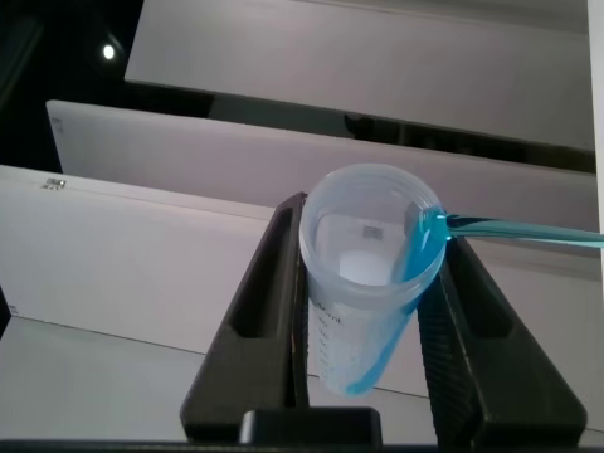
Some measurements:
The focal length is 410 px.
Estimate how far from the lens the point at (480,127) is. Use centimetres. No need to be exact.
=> around 137 centimeters
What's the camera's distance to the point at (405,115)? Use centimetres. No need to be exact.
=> around 140 centimeters
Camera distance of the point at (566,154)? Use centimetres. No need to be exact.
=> around 137 centimeters
